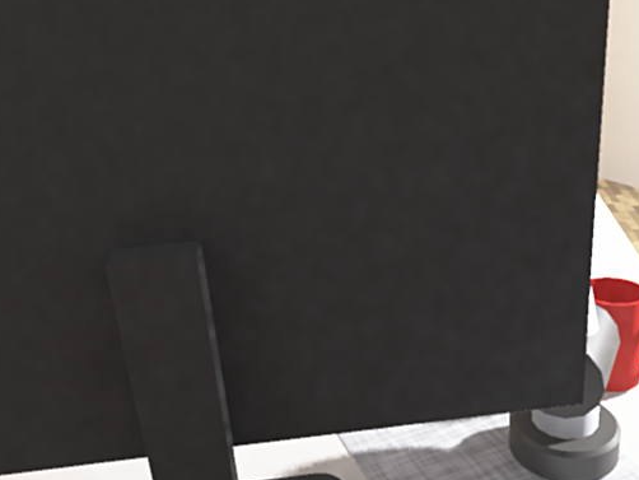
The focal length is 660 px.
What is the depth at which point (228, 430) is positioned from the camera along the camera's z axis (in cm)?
47.3

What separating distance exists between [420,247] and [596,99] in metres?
0.147

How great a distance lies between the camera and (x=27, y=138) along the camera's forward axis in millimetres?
405

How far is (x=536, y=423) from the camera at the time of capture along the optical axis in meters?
0.604

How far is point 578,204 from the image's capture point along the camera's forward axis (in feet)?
1.452

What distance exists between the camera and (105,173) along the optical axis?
1.364 feet

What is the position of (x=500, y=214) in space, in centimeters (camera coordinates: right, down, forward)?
(12.2, -1.7, 44.2)

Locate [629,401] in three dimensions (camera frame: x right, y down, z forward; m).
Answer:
(0.324, 0.169, 0.682)

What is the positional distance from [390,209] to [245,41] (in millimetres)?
139

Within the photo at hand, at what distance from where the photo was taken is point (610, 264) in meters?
0.999

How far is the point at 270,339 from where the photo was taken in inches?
18.25

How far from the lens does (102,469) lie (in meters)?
0.664

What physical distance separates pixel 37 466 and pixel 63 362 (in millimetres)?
90

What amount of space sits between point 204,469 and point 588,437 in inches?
13.44

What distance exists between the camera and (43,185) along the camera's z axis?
1.365ft

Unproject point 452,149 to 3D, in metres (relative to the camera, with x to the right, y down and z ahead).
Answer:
(0.086, -0.058, 0.424)
